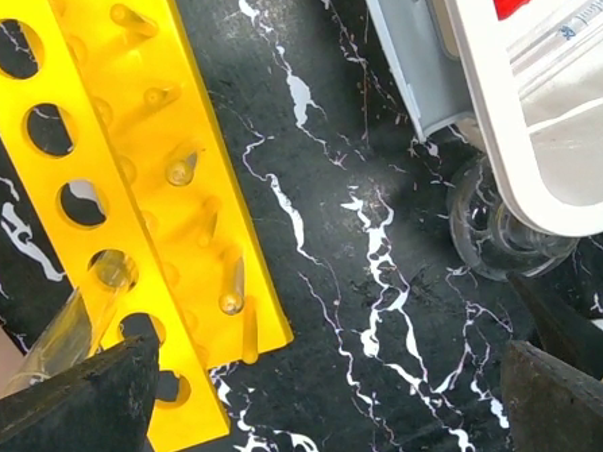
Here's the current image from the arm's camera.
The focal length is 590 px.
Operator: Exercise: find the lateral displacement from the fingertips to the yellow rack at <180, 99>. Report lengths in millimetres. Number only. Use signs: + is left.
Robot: +80
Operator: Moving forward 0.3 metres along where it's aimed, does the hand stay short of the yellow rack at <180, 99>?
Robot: nope
